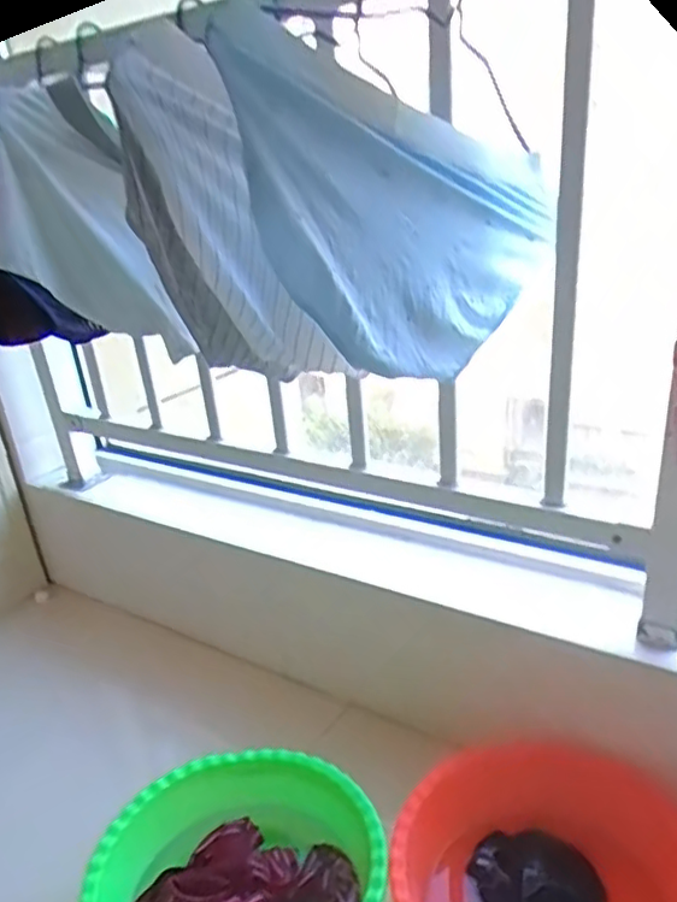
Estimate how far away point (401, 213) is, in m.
0.610
